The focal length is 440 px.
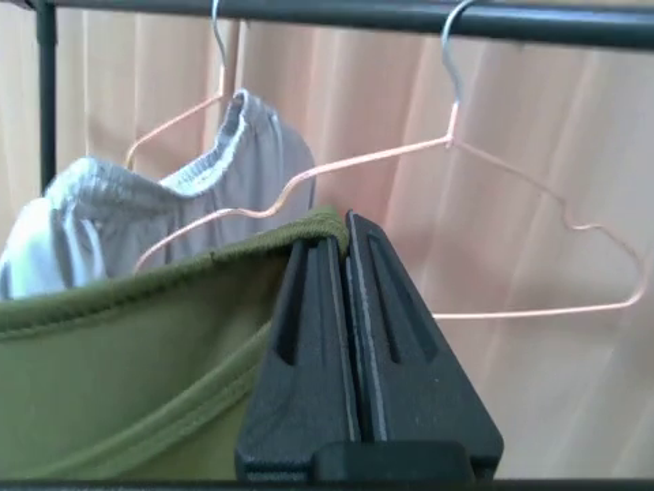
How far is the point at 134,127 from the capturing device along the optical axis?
836 millimetres

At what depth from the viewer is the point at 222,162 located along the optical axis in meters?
0.511

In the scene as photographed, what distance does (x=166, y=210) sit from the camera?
1.397 ft

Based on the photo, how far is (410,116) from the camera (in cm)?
57.4

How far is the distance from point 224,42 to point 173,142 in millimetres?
206

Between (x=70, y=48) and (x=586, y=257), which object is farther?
(x=70, y=48)

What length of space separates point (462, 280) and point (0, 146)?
1.153 meters

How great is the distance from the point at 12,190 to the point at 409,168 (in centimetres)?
105.8

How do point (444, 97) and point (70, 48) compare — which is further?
point (70, 48)

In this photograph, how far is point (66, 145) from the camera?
3.127 ft

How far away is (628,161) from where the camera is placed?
475 mm

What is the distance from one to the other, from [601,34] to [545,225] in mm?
297

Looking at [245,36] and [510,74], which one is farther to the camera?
[245,36]

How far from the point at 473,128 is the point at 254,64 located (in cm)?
34.4

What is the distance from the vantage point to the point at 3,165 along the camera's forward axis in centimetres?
109.3

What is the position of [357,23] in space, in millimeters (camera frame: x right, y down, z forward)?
(24, -171, 342)

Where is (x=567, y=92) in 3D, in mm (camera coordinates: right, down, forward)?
(259, -165, 485)

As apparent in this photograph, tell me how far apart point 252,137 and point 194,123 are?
0.861 ft

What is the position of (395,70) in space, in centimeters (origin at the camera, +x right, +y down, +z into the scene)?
(8.8, -22.4, 57.0)

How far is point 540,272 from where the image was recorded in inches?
21.74

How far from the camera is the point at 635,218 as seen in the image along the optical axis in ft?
1.600
